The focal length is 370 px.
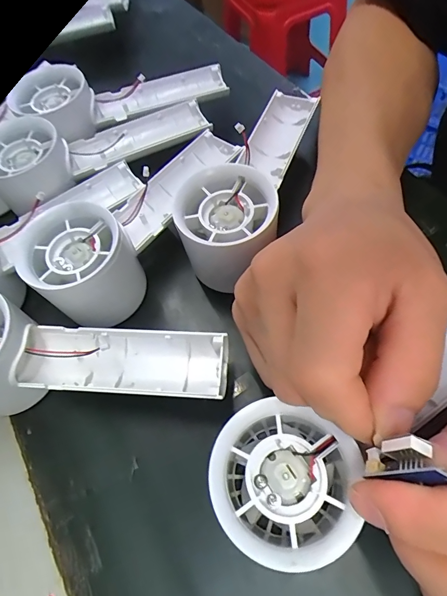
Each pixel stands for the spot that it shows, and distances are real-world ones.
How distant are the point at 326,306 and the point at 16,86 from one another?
289 mm

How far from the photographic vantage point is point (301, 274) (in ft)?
0.41

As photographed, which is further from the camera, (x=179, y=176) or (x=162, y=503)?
(x=179, y=176)

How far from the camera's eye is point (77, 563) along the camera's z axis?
0.17m

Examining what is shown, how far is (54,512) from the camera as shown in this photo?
0.613 feet

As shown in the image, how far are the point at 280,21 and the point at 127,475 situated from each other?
122.2cm

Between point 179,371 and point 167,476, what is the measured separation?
53 mm

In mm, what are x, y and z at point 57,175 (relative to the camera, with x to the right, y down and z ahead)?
(-110, -82, 243)

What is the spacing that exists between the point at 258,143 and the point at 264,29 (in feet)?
3.47

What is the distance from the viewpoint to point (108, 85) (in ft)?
1.28

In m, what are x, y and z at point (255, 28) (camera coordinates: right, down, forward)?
(0.095, -0.784, 1.070)

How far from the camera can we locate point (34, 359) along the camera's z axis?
0.621 feet

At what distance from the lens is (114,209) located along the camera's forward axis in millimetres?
232

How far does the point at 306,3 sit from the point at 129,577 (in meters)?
1.32

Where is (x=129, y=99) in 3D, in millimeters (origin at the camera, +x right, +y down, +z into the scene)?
(-72, -154, 283)

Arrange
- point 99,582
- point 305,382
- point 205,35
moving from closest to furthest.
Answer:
point 305,382
point 99,582
point 205,35

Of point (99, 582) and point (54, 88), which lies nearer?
point (99, 582)

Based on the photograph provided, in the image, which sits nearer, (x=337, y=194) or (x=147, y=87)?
(x=337, y=194)

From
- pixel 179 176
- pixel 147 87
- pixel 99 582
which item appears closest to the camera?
pixel 99 582

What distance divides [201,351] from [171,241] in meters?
0.10

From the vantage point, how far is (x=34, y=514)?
0.617 ft

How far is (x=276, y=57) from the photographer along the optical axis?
3.519 feet

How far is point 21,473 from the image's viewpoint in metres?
0.20
